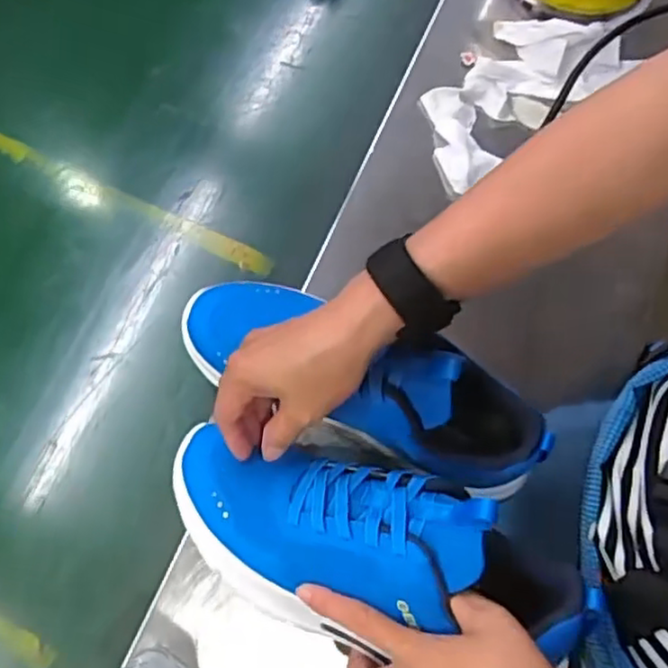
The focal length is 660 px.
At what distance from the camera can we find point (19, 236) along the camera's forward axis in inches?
24.82

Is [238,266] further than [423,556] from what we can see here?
Yes

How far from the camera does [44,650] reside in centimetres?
46.8

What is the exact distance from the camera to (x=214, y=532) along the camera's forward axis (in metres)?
0.42

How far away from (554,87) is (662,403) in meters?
0.34

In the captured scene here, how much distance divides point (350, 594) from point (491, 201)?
0.23 metres

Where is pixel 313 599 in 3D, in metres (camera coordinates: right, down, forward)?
(-0.015, 0.155, 0.394)

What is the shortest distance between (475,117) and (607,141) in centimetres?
32.4

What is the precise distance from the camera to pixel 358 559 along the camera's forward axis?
0.38 metres

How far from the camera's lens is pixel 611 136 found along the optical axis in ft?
1.00

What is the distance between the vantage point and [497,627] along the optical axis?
13.81 inches

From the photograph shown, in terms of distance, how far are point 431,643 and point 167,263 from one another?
37.0 cm

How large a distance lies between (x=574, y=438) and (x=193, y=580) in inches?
12.68

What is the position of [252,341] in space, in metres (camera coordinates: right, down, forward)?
(-0.050, 0.004, 0.384)

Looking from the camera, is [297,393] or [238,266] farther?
[238,266]

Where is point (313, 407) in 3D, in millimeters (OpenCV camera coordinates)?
(-14, 40, 369)

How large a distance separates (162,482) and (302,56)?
0.43 metres

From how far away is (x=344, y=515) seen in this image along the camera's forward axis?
0.39 metres

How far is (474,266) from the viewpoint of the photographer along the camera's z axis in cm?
33.7

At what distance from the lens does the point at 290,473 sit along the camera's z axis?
0.42 metres
